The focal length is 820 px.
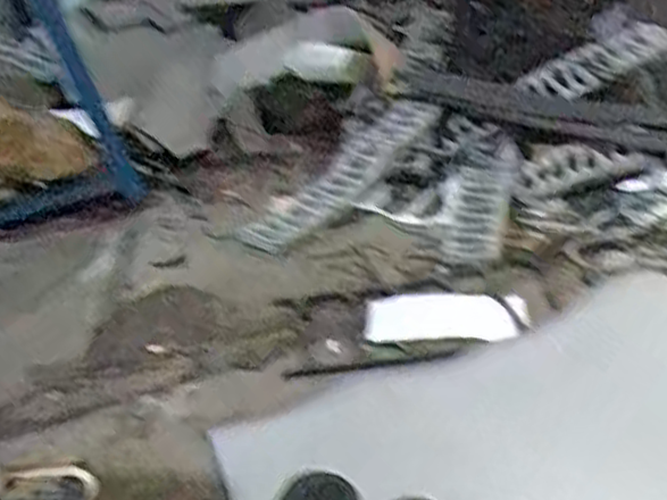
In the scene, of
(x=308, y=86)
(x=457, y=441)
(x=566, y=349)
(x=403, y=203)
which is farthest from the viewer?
(x=308, y=86)

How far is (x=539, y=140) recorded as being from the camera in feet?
5.633

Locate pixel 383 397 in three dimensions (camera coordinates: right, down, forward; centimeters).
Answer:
(6.7, 19.7, 109.1)

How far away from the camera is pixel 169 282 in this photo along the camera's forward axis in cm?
146.7

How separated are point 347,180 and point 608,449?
0.890 m

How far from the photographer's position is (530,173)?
5.431 ft

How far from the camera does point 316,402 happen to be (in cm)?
108.3

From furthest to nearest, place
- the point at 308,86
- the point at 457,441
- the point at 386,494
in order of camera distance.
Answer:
1. the point at 308,86
2. the point at 457,441
3. the point at 386,494

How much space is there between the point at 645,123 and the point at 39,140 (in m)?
1.183

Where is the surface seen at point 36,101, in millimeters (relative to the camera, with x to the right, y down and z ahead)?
(-773, -386, 2130)

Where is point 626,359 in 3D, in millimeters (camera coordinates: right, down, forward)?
(380, 142, 1056)

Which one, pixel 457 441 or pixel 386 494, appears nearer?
pixel 386 494

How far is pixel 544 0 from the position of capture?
6.312 feet

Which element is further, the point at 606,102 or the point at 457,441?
the point at 606,102

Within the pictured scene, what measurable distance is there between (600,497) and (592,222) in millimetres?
692

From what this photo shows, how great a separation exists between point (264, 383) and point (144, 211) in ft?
2.346

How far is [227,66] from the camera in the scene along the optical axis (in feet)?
7.217

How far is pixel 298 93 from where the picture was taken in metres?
2.100

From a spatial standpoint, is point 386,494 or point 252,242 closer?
point 386,494

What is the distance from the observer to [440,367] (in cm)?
114.2

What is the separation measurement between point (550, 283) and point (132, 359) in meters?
0.672

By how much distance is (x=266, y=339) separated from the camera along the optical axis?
124.9 cm

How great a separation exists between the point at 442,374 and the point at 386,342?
0.324ft
